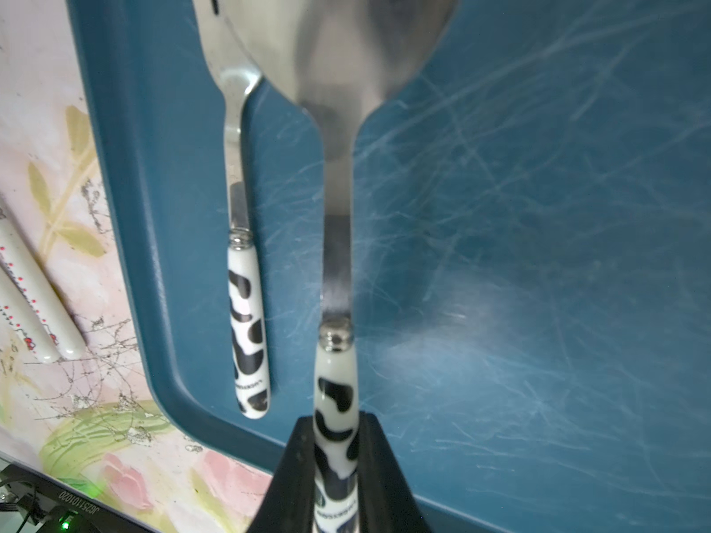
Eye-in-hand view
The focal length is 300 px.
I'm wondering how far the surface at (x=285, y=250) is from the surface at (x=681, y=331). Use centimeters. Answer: 12.8 cm
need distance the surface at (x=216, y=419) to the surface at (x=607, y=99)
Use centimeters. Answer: 20.9 cm
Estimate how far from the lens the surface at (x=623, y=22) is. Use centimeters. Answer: 7.4 cm
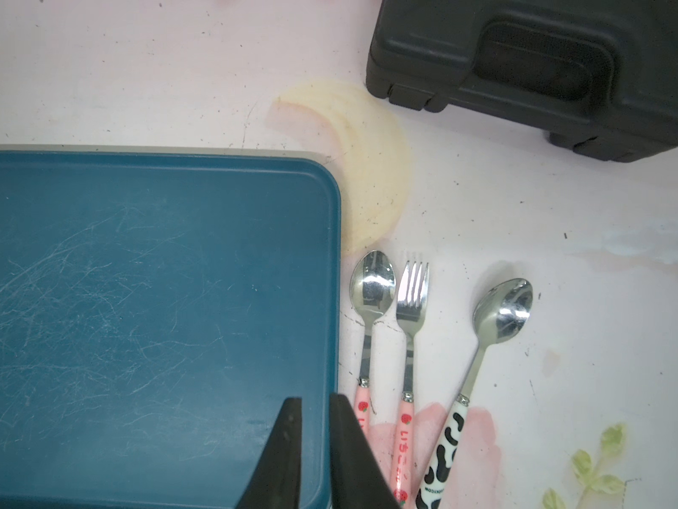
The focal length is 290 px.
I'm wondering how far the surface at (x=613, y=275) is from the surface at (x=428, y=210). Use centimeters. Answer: 15.9 cm
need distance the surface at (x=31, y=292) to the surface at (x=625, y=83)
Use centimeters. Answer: 47.0 cm
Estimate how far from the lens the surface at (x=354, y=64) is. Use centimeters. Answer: 26.5 cm
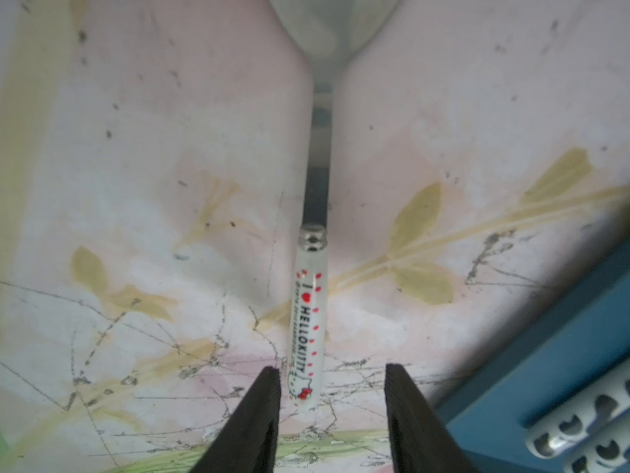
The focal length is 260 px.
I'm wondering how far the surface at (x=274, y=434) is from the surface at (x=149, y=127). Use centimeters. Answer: 9.6 cm
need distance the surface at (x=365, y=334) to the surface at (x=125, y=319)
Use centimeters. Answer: 9.6 cm
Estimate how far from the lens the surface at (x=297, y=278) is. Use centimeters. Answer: 8.7 cm
